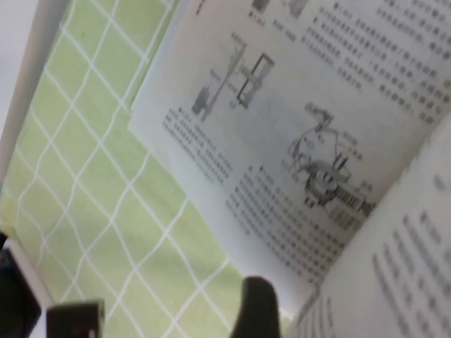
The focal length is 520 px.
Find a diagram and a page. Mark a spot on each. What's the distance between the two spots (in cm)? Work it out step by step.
Diagram: at (319, 165), depth ~ 25.3 cm
Page: at (303, 78), depth ~ 26.1 cm
Offset across the image ~ 4.4 cm
Depth offset = 26.1 - 25.3 = 0.8 cm
Straight-line distance = sqrt(offset across the image**2 + depth offset**2) = sqrt(4.4**2 + 0.8**2) = 4.5 cm
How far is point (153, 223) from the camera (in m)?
0.370
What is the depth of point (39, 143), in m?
0.480
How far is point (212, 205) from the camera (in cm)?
31.7
